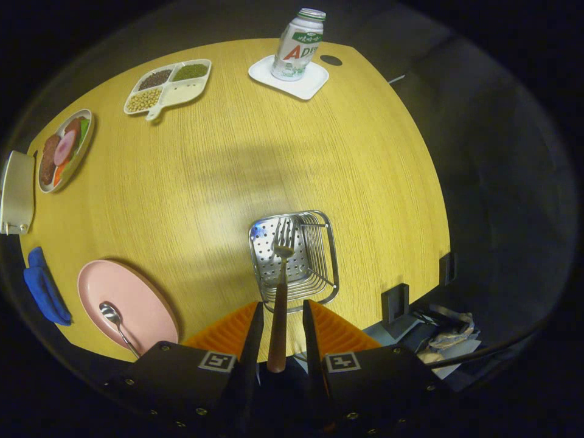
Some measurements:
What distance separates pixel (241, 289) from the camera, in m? 0.252 meters
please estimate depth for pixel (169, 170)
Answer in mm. 236 millimeters
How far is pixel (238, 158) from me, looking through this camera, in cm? 26.1 centimeters
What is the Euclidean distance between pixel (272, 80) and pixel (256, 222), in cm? 30.3 centimeters
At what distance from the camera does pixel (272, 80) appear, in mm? 273 millimeters
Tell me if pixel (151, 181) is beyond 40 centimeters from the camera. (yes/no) no
